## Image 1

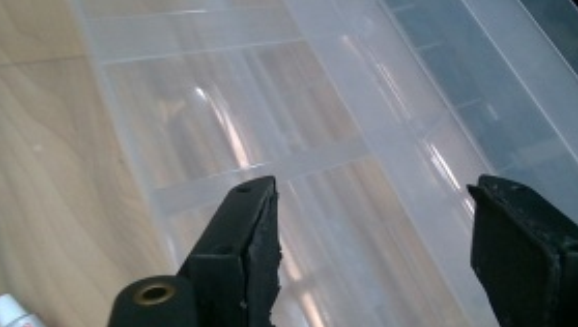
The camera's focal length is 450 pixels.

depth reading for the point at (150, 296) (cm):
6.8
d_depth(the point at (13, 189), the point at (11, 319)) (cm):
4.8
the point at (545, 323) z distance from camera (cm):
6.7
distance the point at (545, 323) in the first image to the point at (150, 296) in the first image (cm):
6.1
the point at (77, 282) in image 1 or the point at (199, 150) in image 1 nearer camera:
point at (77, 282) in image 1
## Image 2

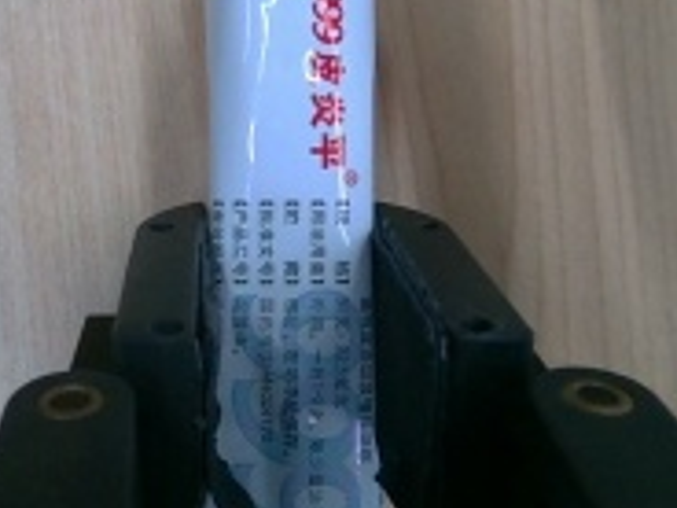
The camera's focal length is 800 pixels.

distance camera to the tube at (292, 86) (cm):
8.3
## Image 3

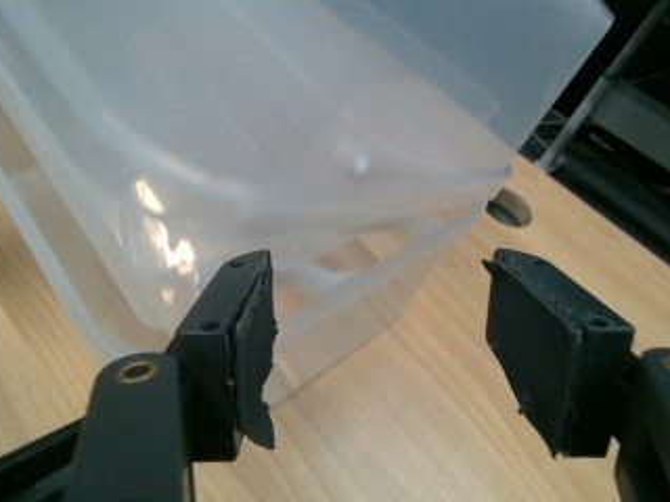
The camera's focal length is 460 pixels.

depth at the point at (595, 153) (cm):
185.9
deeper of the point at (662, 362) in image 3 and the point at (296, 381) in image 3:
point at (296, 381) in image 3
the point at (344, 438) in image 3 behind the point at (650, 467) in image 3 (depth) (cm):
16.7
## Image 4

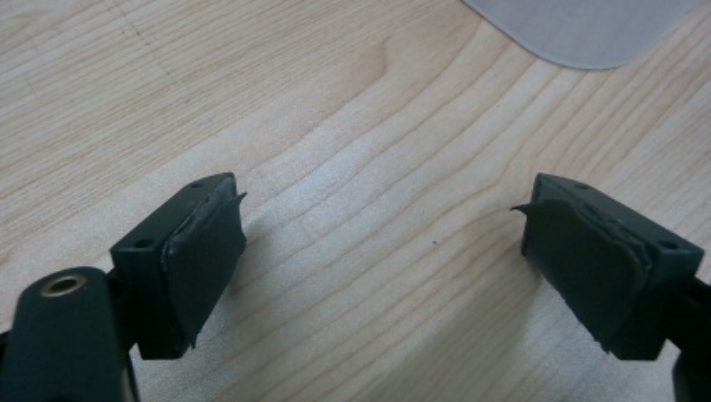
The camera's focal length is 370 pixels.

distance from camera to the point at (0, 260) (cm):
9.8
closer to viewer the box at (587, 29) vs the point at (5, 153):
point at (5, 153)
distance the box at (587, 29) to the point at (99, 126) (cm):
17.8
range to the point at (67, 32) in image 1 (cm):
36.5
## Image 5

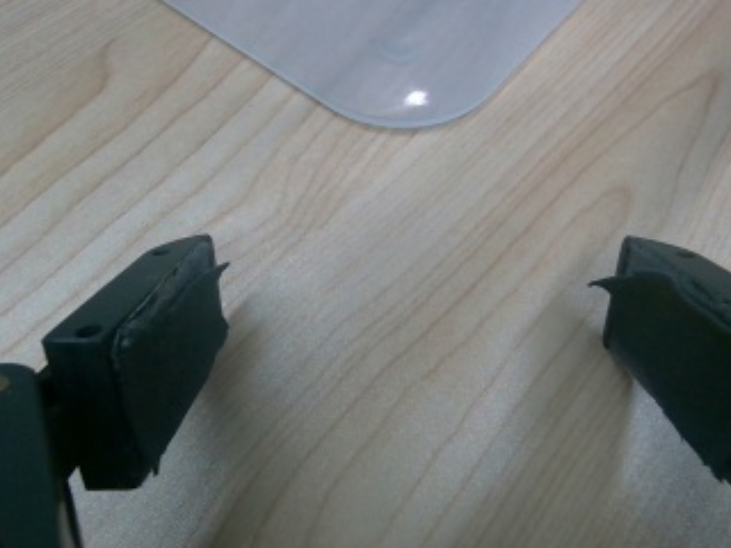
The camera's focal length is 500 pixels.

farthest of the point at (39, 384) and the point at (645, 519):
point at (645, 519)
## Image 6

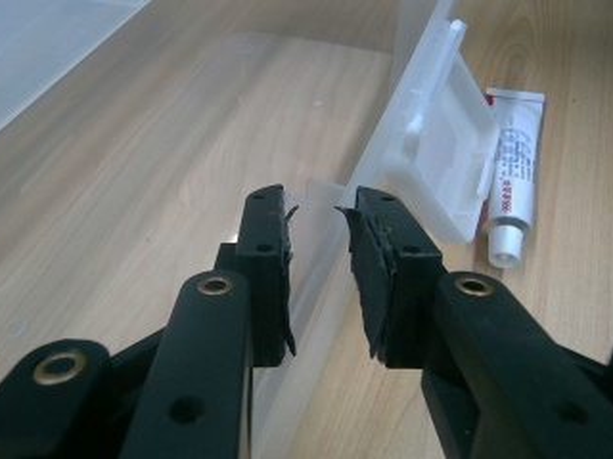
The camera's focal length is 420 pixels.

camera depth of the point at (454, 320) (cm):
6.9
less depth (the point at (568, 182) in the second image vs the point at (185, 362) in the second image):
point at (185, 362) in the second image
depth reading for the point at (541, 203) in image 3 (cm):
40.3
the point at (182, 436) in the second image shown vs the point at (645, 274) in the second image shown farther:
point at (645, 274) in the second image shown
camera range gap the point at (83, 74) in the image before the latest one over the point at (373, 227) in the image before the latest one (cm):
2.1
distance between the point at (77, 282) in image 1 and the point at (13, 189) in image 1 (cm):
7.3
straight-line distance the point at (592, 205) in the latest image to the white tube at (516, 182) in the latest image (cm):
5.4
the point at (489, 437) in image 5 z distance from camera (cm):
9.3
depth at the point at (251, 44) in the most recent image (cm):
33.5
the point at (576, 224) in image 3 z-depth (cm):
39.7
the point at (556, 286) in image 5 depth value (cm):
10.6
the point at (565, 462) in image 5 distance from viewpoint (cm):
9.2
